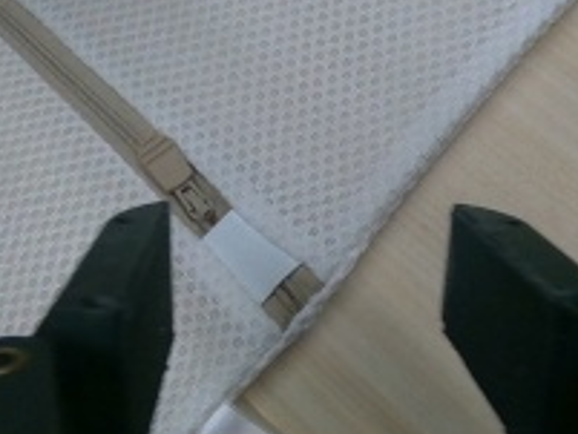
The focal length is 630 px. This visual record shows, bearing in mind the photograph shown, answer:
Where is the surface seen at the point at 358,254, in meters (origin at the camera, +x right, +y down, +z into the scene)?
(0.018, 0.010, 0.168)

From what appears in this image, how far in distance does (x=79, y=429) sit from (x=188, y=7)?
0.485 ft

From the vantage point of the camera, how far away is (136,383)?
7.6cm

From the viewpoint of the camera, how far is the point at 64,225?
0.582ft

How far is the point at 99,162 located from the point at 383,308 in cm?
9.1

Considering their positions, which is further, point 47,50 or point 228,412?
point 47,50

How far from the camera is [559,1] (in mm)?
180

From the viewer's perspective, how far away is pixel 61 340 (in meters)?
0.070

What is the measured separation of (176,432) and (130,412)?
0.092 meters

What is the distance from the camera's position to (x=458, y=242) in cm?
9.8

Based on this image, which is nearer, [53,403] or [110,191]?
[53,403]

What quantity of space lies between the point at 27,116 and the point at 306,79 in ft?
0.282

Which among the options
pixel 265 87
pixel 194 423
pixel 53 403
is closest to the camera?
pixel 53 403

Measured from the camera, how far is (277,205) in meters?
0.173

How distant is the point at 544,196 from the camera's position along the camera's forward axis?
0.558 feet

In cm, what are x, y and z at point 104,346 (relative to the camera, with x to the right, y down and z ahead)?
(-2.1, 1.5, 7.1)

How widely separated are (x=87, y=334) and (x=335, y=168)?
11.3cm

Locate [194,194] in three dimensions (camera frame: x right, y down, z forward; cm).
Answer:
(-2.7, -0.6, 17.5)

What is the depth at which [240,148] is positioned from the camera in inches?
7.00

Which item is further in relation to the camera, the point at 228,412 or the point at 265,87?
the point at 265,87

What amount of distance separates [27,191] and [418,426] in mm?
127

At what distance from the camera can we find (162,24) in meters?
0.190

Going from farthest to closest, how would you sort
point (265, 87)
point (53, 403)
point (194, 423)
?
point (265, 87), point (194, 423), point (53, 403)
